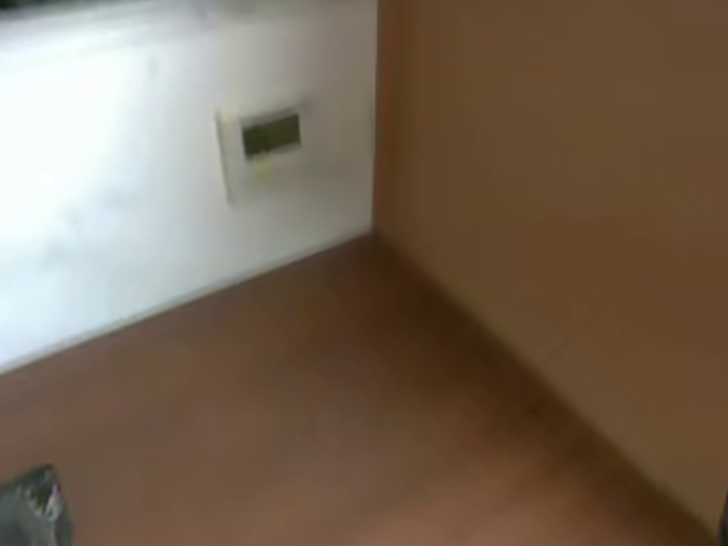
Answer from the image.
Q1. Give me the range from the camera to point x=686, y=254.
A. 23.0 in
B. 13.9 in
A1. A

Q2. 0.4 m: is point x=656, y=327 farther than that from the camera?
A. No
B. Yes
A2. B

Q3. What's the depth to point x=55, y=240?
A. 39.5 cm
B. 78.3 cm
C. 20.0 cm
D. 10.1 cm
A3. B

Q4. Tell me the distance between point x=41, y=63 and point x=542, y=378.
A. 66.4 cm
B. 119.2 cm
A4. A

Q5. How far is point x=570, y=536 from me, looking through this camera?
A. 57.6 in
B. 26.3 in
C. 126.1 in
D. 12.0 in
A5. B

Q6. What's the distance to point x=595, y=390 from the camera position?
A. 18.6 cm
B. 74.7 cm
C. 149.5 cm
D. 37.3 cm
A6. B

